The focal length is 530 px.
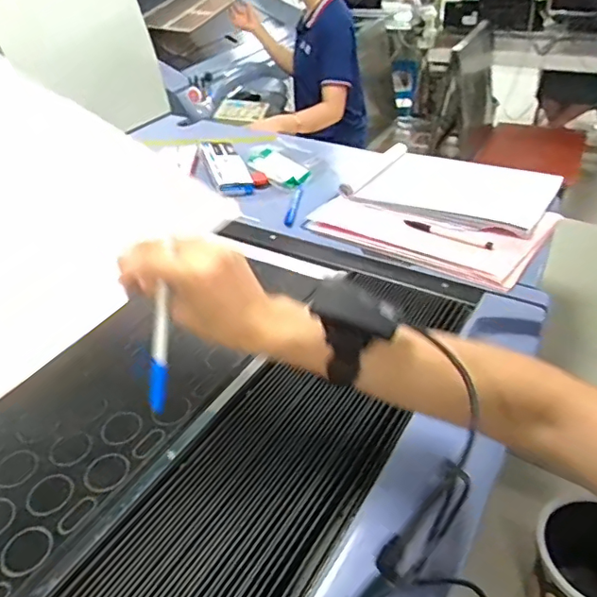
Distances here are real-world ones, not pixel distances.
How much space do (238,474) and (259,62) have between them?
7.239 feet

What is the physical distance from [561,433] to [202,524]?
309 millimetres

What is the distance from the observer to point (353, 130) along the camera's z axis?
6.654 feet

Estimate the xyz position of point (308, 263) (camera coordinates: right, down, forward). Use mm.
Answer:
(15, -53, 781)

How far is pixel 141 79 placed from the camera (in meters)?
1.258

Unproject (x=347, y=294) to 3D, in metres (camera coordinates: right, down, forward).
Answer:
(0.037, -0.003, 0.403)

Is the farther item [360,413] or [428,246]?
[428,246]

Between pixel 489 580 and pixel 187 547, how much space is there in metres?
1.117

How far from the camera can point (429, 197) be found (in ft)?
3.710

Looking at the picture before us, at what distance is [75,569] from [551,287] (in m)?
0.939

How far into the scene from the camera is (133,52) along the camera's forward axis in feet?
4.003

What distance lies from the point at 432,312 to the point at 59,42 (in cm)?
98.0

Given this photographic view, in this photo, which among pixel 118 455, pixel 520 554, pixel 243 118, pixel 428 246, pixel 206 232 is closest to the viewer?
pixel 118 455

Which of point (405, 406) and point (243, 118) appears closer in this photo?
point (405, 406)

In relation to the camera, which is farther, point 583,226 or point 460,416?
point 583,226

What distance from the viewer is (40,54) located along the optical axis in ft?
3.651

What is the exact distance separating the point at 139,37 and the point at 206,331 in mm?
1037

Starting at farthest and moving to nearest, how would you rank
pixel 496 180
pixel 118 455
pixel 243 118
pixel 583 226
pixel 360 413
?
pixel 243 118 > pixel 583 226 > pixel 496 180 > pixel 118 455 > pixel 360 413

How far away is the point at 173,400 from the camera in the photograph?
57.5 cm

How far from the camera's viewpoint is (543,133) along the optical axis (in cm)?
239.5

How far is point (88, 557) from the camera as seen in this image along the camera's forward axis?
44.4cm

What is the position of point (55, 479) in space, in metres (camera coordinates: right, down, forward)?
(-0.233, 0.173, 0.505)

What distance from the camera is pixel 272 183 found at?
3.429 feet
